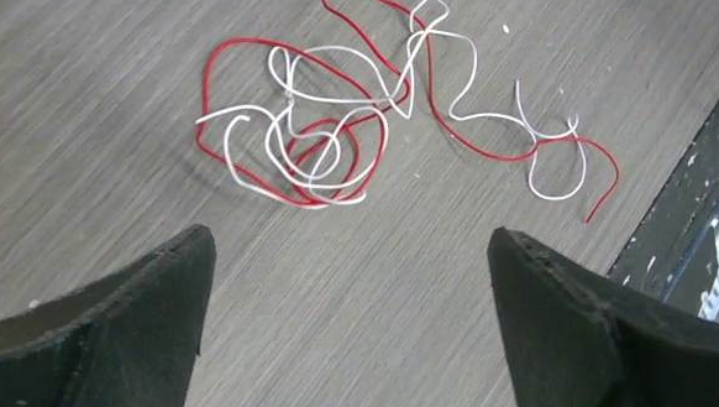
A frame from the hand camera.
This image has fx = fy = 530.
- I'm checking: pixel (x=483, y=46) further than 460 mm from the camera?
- No.
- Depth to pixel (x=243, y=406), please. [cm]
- The depth is 29.8 cm.
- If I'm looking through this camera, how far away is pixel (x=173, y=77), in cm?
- Around 26.3 cm.
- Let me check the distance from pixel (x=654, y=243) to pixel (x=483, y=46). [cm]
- Looks like 21.8 cm.
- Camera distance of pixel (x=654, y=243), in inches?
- Its depth is about 16.4 in.
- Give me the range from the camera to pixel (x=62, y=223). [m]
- Its depth is about 0.251 m.
